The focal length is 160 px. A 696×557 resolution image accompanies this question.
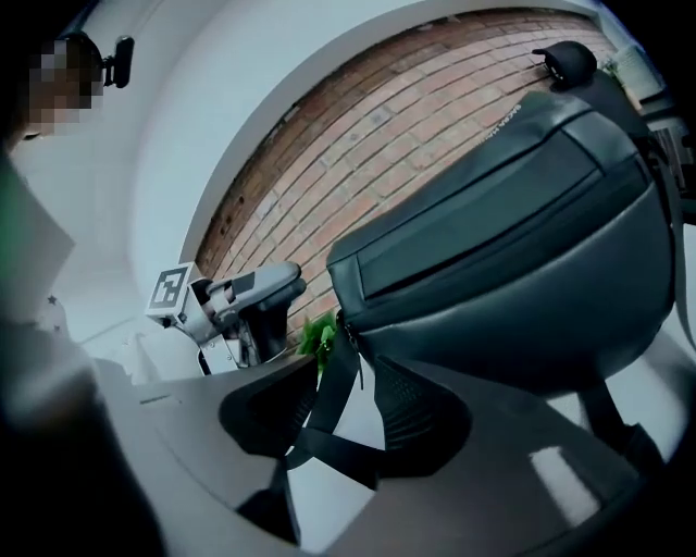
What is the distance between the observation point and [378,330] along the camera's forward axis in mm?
143

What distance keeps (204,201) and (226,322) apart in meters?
0.601

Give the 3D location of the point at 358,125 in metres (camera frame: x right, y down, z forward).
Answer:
(0.031, -0.427, 0.370)

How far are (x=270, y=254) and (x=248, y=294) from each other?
0.468m

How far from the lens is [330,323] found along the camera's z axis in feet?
1.141

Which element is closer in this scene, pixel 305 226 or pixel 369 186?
pixel 369 186

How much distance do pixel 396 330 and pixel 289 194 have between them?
20.68 inches

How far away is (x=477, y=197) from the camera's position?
0.273 feet

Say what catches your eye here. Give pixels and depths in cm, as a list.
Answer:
- black strap (333,388): 16.5 cm

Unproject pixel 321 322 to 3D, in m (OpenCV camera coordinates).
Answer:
(-0.057, 0.101, 0.346)

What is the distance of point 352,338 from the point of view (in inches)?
6.48

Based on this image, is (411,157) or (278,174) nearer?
(411,157)

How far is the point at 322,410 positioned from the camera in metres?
0.159

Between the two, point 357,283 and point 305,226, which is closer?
point 357,283

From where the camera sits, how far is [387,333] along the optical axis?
0.134 m

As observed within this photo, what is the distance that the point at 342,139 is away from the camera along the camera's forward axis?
395 millimetres

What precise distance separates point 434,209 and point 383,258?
56 mm

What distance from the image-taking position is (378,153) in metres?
0.381
